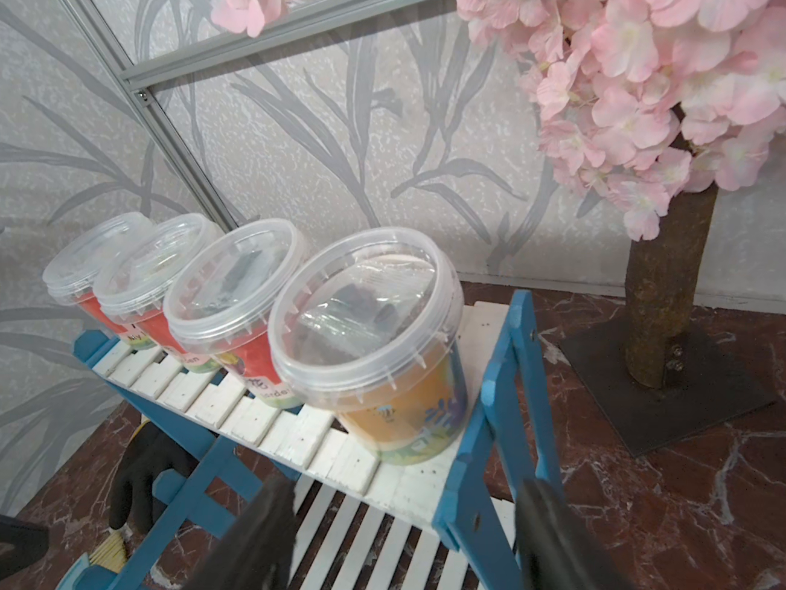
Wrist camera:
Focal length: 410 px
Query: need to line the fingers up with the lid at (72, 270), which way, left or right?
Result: left
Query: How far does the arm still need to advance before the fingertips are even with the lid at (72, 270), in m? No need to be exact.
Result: about 0.16 metres
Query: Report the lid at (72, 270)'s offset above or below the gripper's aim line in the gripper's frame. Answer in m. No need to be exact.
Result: down: 0.03 metres
